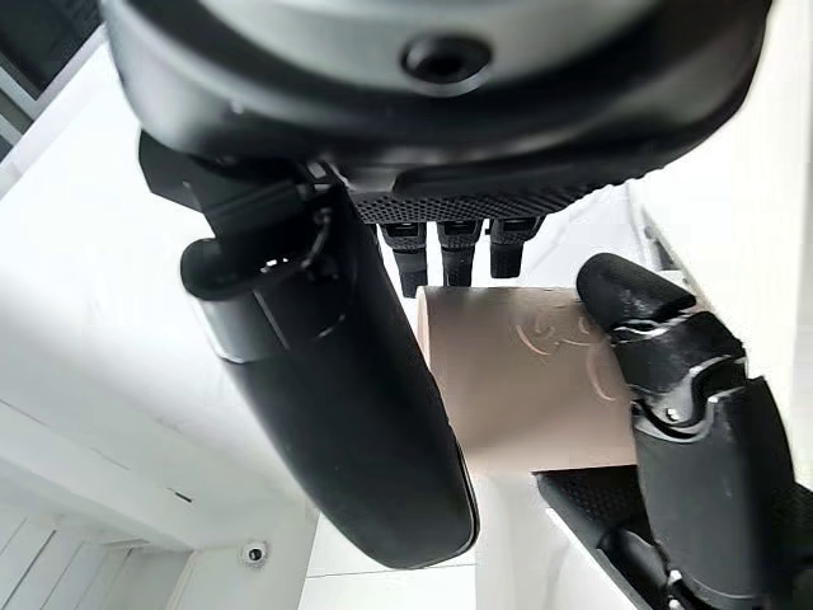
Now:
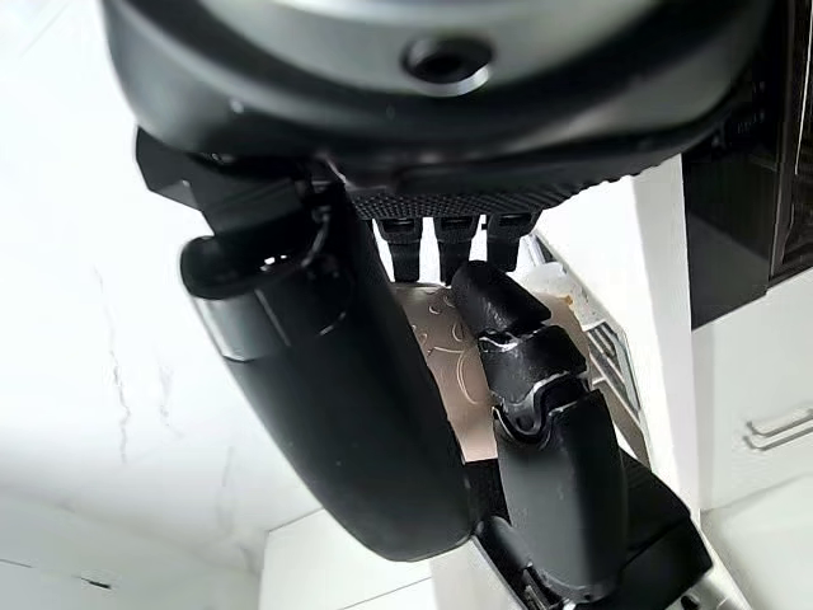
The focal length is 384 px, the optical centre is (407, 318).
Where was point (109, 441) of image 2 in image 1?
[210, 376]
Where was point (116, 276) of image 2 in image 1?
hidden
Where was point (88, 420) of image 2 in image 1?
[196, 354]
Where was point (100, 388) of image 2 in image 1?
hidden
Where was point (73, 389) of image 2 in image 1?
[188, 326]
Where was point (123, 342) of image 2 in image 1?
hidden
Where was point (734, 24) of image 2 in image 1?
on the gripper
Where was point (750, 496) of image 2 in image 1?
out of view
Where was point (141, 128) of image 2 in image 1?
on the gripper
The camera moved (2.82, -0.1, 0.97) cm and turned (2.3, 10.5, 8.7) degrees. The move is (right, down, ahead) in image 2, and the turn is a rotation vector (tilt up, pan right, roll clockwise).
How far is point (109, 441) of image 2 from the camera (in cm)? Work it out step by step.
Match in image 1: (210, 376)
Lens distortion: small
With the camera's turn undone = (210, 376) rotated by (-2.3, -10.5, -8.7) degrees = (123, 439)
Parallax in x = 123 - 109 = 14 px
Pixels from centre = 123 - 407 = -284 px
Depth = (focal length * move right - pixels from centre * move ahead) / parallax = (384 * 2.82 - (-284) * 0.97) / 14 = (1082.88 - (-275.48)) / 14 = 1358.36 / 14 = 97.0 cm
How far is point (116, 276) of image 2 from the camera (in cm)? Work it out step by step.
Match in image 1: hidden, so can't triangulate
Depth ~ 75.6 cm
